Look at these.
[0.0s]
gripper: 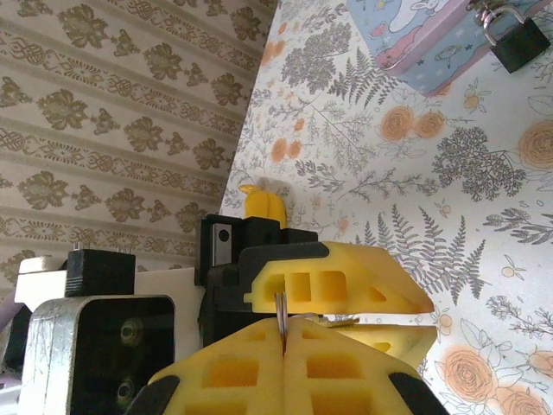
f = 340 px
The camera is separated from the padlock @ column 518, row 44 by 26.9 cm.
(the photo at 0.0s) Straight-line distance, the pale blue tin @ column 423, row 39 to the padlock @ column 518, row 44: 7.3 cm.
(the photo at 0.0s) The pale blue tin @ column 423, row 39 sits 28.0 cm from the camera.
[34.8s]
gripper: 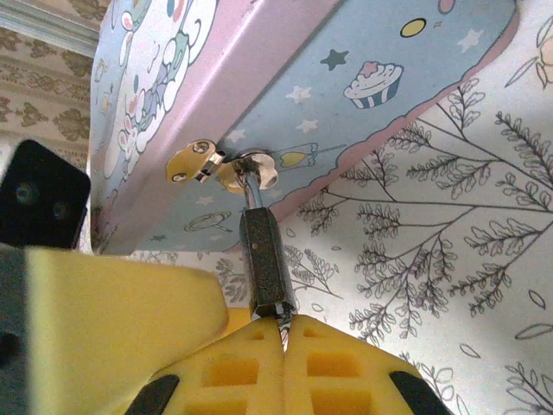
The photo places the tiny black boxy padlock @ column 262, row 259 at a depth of 9.1 cm.
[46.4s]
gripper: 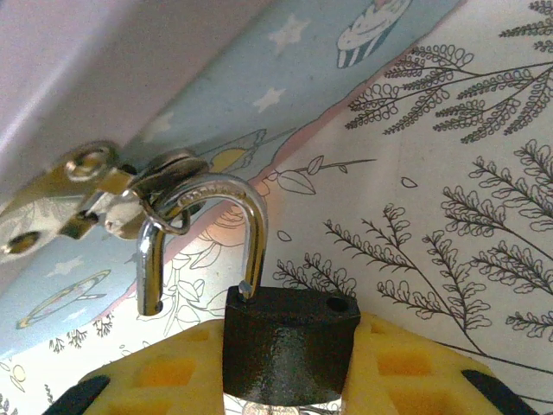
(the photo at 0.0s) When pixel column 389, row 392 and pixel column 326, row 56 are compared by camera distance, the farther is pixel column 326, row 56.
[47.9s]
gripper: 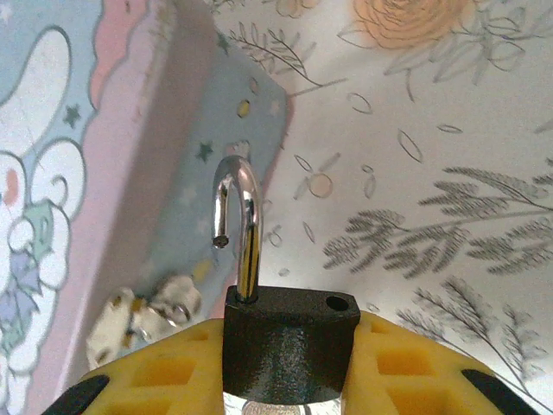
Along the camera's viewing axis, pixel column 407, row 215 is 11.8 cm out.
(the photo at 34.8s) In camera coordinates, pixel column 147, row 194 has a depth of 11.6 cm.
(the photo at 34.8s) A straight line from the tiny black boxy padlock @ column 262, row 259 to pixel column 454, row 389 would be 7.0 cm long.
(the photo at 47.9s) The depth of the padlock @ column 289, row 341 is 7.7 cm.
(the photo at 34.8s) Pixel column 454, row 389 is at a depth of 9.9 cm.
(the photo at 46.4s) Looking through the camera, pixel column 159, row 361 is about 7.0 cm away.
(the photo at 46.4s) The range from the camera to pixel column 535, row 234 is 8.0 cm.
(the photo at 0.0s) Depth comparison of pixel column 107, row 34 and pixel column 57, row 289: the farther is pixel column 107, row 34.
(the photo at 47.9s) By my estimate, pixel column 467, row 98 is 11.2 cm from the camera.
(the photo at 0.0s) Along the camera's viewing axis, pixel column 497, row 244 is 27.4 cm out.
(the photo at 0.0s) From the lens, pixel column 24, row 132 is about 54.1 cm away.
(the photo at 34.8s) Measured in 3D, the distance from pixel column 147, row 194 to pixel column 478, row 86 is 11.2 cm.
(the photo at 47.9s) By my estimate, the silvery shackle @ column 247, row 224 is 8.0 cm from the camera.
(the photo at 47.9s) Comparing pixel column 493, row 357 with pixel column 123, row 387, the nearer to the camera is pixel column 123, row 387.
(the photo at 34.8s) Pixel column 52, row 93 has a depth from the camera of 66.1 cm.
